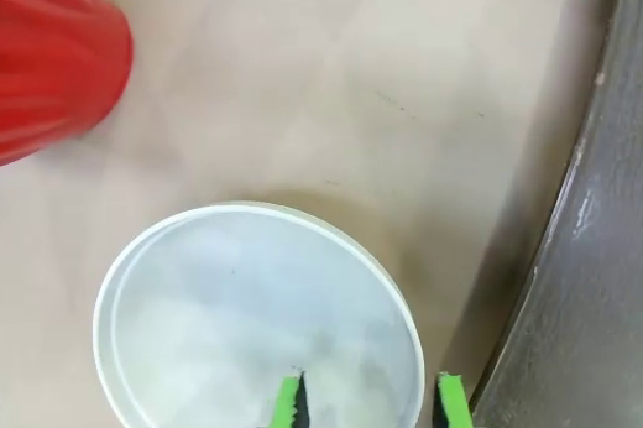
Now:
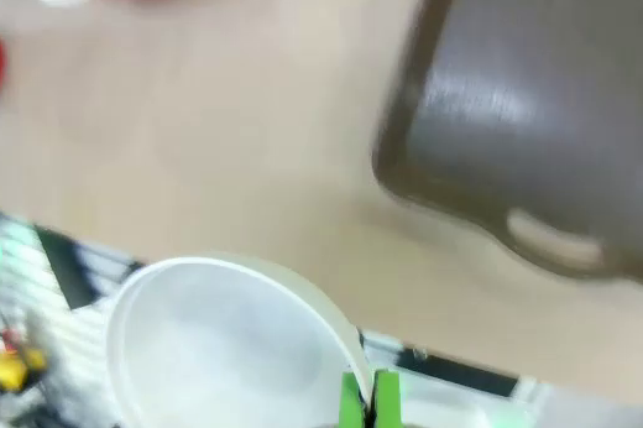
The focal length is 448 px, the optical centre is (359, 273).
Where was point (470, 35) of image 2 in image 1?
[604, 256]
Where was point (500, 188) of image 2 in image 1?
out of view
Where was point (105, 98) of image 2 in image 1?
[14, 305]
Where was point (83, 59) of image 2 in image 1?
out of view
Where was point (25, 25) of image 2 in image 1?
out of view
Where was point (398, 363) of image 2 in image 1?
out of view
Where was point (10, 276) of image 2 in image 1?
out of view
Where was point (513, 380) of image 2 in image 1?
out of view
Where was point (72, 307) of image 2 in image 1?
out of view
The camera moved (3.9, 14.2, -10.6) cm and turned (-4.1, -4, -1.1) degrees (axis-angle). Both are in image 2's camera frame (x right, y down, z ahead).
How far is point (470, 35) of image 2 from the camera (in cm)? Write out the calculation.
Match in image 1: (604, 256)
Lens distortion: too large to triangulate
Depth ≈ 26.3 cm
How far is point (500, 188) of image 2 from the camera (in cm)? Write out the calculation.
Match in image 1: out of view, so can't triangulate
Depth ≈ 30.1 cm
